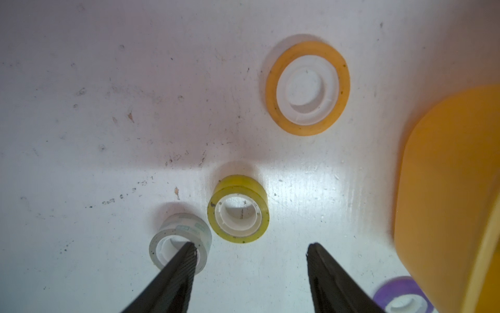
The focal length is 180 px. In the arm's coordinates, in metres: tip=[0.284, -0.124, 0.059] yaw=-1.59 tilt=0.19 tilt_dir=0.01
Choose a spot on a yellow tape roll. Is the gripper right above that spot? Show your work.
Yellow tape roll: at (237, 210)
Where the gripper would land: (250, 201)
Gap right in the picture ≈ -0.011 m
Gap up in the picture ≈ -0.008 m
Picture right, in the arm's axes = (cos(yaw), sin(yaw)) = (cos(-1.59), sin(-1.59)) = (-0.019, -1.000)
Picture up, in the arm's axes = (-sin(yaw), cos(yaw)) = (1.000, -0.019)
Move = gap right × picture right + gap up × picture up = -0.011 × (-0.019, -1.000) + (-0.008) × (1.000, -0.019) = (-0.008, 0.011) m
Target = tip + move = (0.284, -0.124) + (-0.008, 0.011) = (0.276, -0.113) m
Length of the move = √((-0.008)² + 0.011²) = 0.014 m
Lined up (within 0.02 m)? 0.014 < 0.02, so yes
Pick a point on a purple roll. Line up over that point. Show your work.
Purple roll: at (401, 286)
Where the gripper would land: (250, 201)
Gap right in the picture ≈ 0.142 m
Gap up in the picture ≈ -0.083 m
Picture right, in the arm's axes = (cos(yaw), sin(yaw)) = (cos(-1.59), sin(-1.59)) = (-0.019, -1.000)
Picture up, in the arm's axes = (-sin(yaw), cos(yaw)) = (1.000, -0.019)
Move = gap right × picture right + gap up × picture up = 0.142 × (-0.019, -1.000) + (-0.083) × (1.000, -0.019) = (-0.086, -0.140) m
Target = tip + move = (0.284, -0.124) + (-0.086, -0.140) = (0.198, -0.264) m
Length of the move = √((-0.086)² + (-0.140)²) = 0.164 m
Lined up before the move (within 0.02 m)? 0.164 ≥ 0.02, so no
